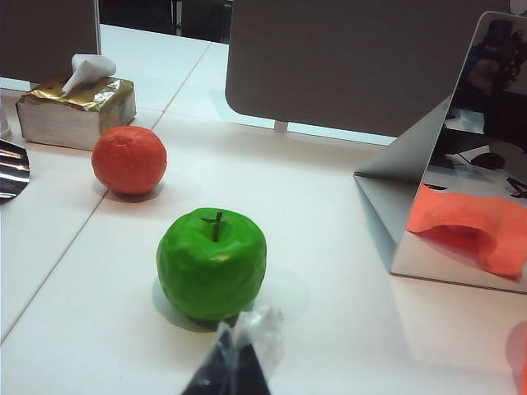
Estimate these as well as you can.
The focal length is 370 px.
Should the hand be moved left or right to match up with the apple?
left

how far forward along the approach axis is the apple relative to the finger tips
12.8 cm

